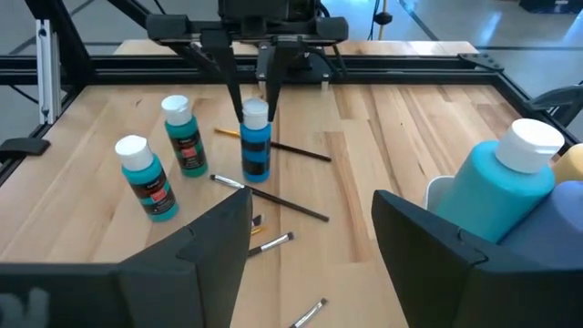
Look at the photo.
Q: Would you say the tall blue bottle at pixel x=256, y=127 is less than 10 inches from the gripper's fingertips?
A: yep
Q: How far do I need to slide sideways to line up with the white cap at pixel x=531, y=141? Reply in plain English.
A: Measured sideways from the fingers, the position of the white cap at pixel x=531, y=141 is 0.130 metres to the right.
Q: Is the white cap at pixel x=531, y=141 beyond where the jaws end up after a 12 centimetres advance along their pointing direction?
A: nope
